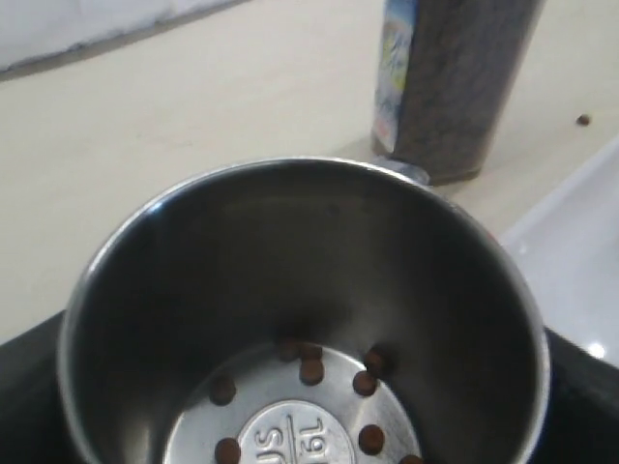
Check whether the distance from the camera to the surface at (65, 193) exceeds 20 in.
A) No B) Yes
A

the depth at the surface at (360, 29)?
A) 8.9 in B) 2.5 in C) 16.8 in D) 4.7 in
C

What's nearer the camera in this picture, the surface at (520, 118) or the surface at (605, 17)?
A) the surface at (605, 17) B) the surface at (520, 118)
B

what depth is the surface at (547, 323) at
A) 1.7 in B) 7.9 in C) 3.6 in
B

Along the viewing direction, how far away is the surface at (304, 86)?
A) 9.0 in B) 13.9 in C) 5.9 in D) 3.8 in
B

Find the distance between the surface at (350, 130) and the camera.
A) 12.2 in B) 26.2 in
A

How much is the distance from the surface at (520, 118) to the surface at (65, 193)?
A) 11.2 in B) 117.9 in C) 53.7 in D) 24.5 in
A

